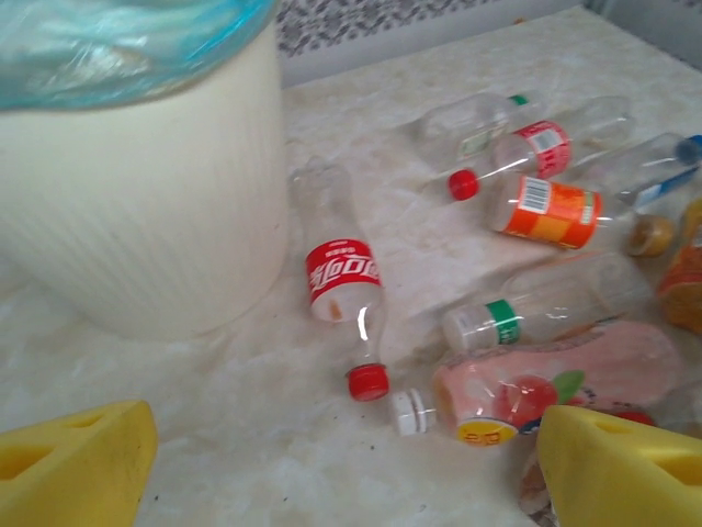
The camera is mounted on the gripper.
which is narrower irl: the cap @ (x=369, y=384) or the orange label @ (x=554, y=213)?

The cap

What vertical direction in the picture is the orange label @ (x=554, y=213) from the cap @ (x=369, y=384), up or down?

Up

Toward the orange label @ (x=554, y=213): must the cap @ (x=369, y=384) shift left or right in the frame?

Right

